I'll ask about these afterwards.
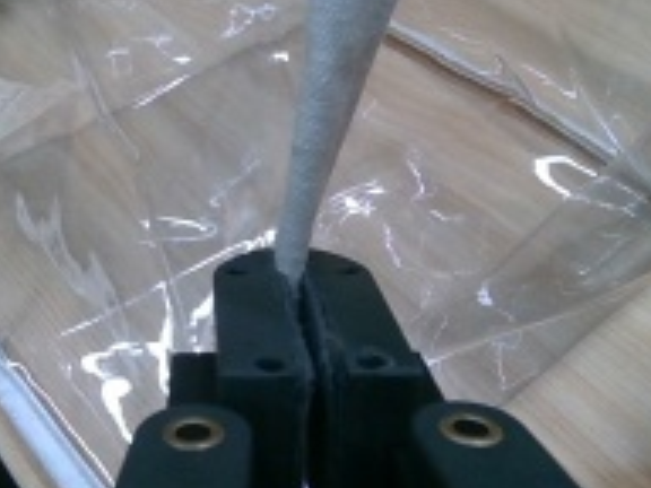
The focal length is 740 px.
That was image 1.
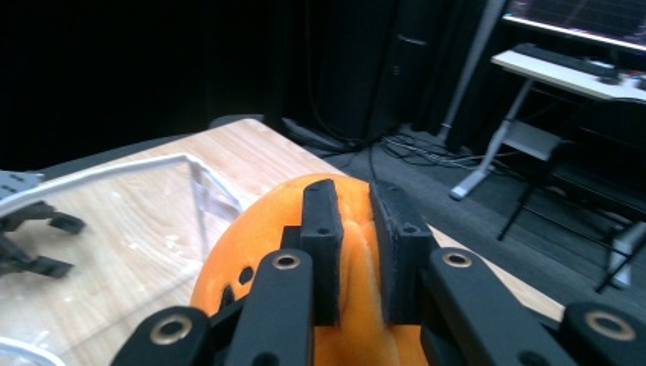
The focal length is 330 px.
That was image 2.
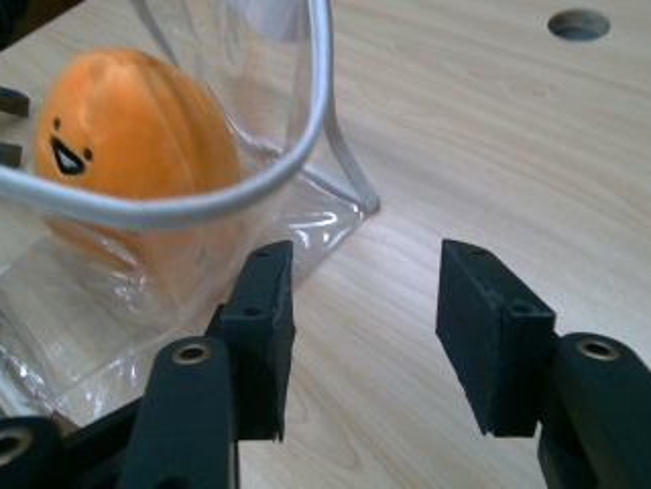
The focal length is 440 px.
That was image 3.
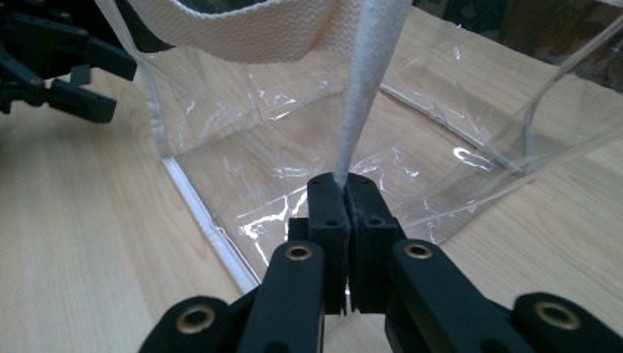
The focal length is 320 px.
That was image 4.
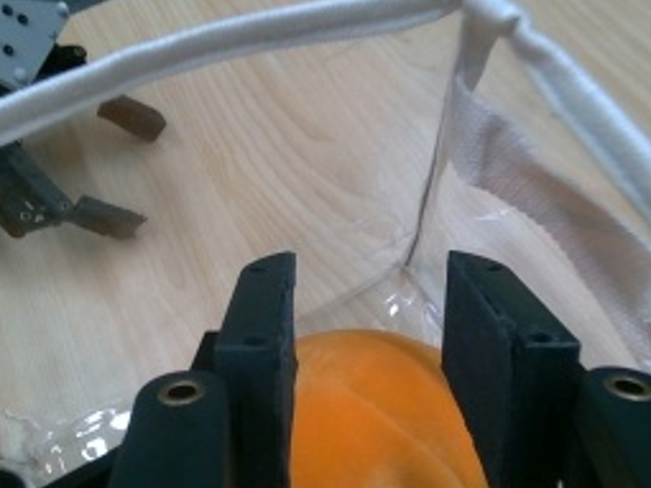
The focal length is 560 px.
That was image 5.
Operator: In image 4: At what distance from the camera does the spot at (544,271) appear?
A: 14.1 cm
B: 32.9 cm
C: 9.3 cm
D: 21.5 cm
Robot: D
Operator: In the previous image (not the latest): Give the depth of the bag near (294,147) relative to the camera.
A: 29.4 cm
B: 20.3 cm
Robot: A
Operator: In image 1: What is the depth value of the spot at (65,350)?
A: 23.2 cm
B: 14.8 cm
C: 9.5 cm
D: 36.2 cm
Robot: A
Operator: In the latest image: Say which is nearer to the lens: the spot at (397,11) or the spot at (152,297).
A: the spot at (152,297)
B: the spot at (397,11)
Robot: B
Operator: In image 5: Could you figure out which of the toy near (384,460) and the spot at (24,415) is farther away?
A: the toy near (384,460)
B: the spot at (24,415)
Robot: B
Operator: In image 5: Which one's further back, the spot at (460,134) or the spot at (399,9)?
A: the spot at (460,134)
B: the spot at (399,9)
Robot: A
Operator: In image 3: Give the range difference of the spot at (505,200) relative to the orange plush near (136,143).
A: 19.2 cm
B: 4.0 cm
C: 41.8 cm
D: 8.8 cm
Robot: D
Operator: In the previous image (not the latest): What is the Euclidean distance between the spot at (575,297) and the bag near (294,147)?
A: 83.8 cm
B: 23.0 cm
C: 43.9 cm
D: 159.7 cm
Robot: B
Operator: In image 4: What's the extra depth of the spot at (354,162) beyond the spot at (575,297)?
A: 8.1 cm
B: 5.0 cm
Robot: A
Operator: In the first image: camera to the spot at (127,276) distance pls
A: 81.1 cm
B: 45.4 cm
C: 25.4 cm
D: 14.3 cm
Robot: C
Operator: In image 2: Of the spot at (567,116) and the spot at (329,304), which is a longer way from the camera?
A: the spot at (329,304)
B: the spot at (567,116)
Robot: B
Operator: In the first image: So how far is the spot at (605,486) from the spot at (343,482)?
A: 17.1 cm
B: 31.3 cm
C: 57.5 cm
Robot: A
